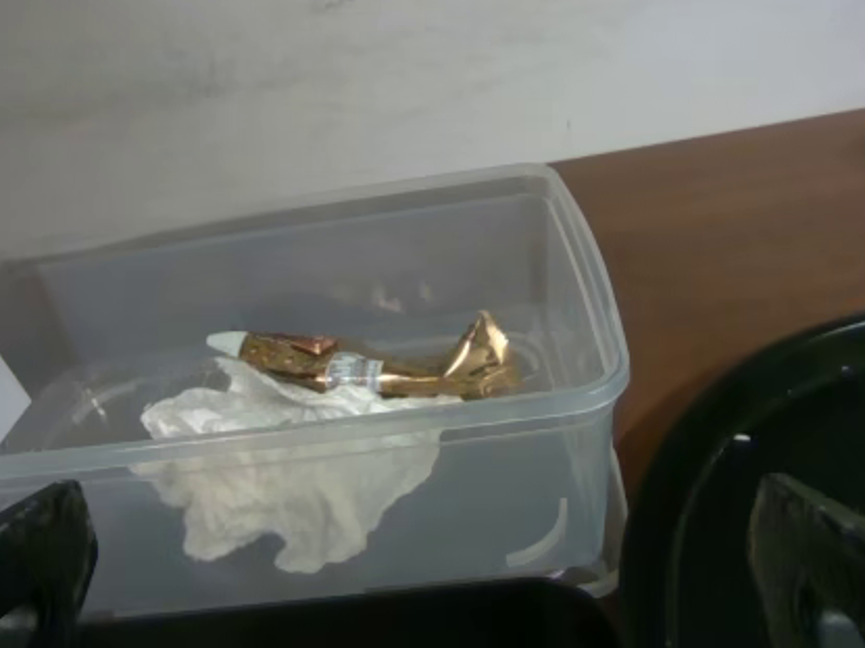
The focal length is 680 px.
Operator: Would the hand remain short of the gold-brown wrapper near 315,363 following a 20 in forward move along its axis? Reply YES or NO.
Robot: NO
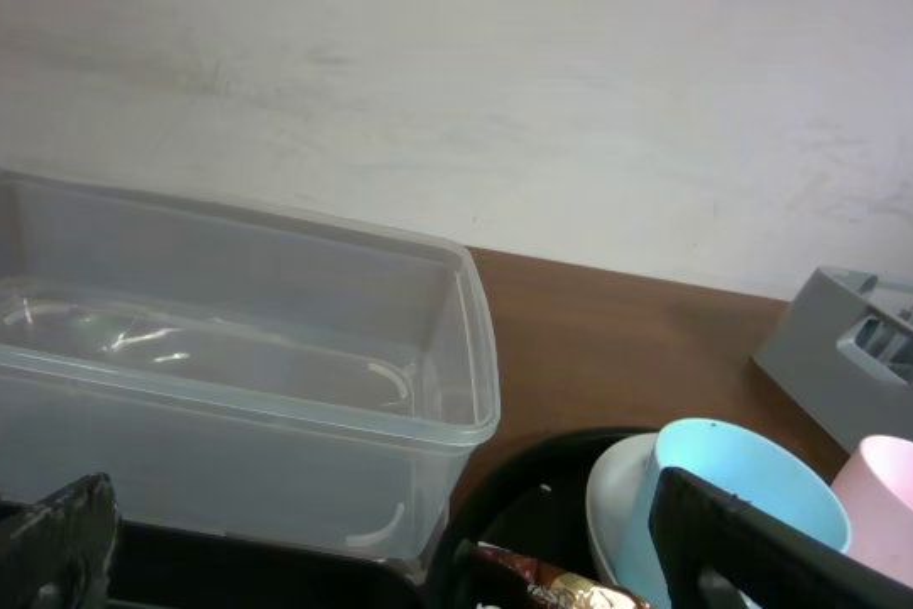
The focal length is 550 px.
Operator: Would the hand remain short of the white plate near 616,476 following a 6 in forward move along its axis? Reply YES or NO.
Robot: YES
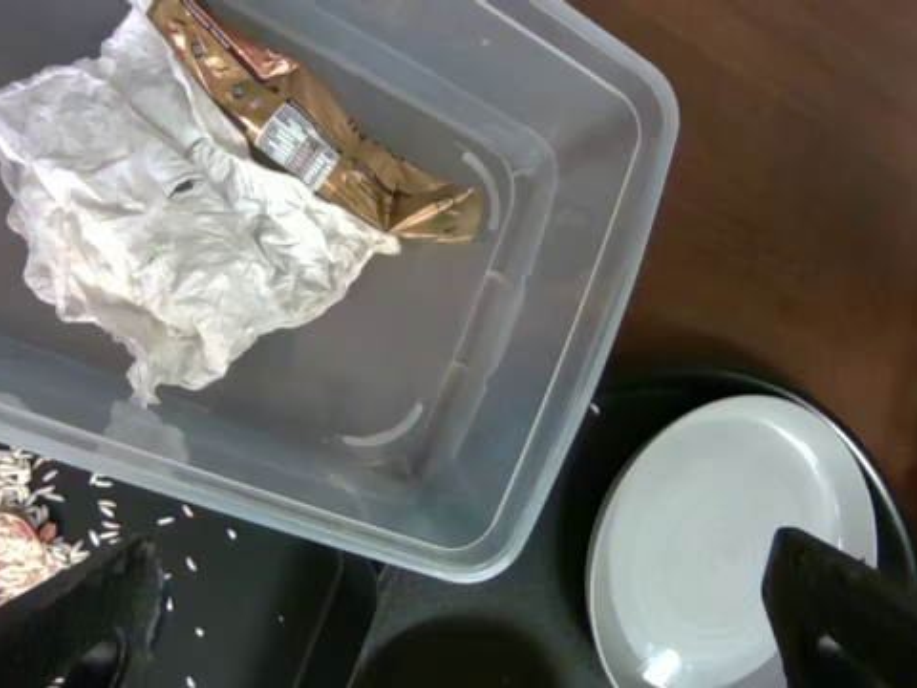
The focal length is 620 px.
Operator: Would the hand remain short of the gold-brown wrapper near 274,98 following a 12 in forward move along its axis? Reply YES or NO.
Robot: NO
